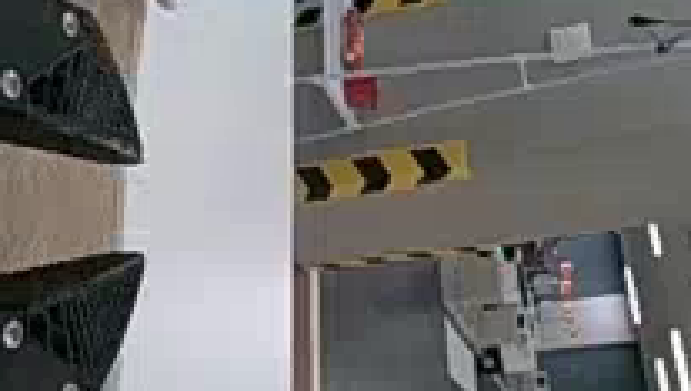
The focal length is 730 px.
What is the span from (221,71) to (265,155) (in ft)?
0.24

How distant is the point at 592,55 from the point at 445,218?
33.05 inches

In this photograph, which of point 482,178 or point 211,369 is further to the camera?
point 482,178

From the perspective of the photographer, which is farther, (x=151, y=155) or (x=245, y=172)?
(x=245, y=172)

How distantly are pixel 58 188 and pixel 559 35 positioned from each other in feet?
7.13

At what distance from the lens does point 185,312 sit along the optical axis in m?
0.40

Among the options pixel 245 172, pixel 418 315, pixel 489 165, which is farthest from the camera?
pixel 418 315

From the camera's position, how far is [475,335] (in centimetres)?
836.3

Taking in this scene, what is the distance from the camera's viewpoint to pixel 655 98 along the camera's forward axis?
6.856 ft

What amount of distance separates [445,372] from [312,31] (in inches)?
180.94

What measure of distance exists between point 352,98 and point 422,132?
260mm

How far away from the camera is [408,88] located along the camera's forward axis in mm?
2345

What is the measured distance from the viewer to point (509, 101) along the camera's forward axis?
222.6 centimetres

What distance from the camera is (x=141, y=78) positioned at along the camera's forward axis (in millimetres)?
394

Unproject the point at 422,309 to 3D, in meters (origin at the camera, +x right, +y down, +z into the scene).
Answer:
(0.631, 0.924, 5.878)

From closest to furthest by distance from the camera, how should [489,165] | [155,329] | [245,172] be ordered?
[155,329], [245,172], [489,165]

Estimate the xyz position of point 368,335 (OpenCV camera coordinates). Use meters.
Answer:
(0.138, 0.803, 4.146)

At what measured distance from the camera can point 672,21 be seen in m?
2.13

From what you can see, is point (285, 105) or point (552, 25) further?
point (552, 25)

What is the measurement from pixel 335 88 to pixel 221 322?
1691 mm

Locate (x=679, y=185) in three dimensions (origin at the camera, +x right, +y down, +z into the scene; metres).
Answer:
(1.132, -0.035, 2.389)

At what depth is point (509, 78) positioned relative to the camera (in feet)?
7.40

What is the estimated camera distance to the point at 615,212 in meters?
2.59
